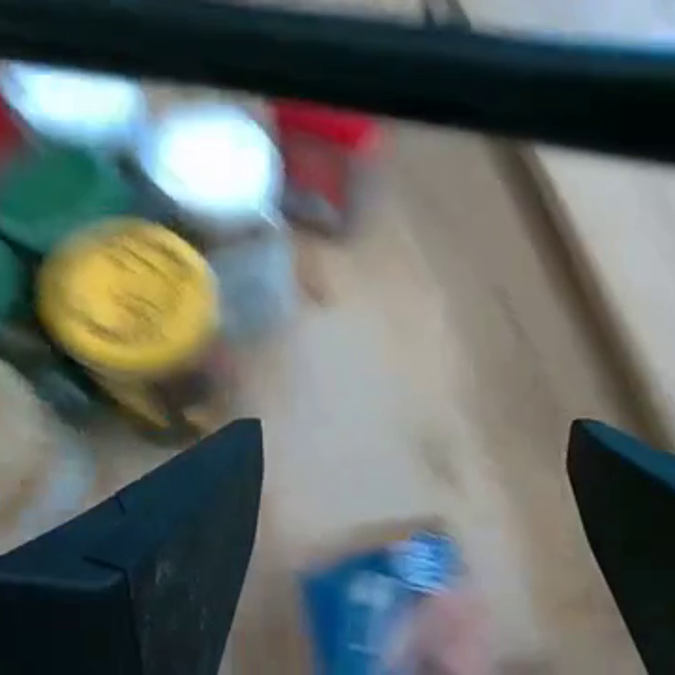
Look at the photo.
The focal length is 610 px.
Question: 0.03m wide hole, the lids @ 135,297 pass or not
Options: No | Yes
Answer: No

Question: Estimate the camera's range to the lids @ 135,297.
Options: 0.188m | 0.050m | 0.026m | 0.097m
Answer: 0.188m

